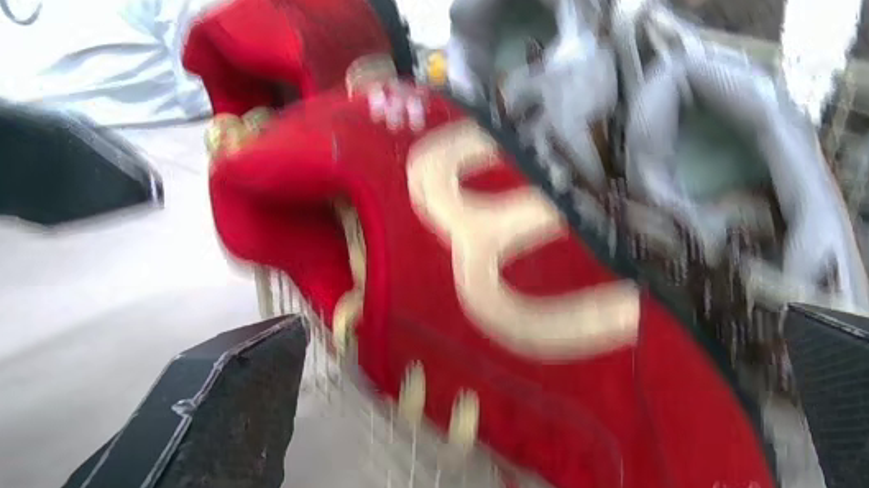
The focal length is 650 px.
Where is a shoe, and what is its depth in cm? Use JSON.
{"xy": [483, 308], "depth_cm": 14.2}
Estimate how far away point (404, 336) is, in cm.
14.0
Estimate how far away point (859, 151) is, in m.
0.189
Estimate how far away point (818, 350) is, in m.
0.090
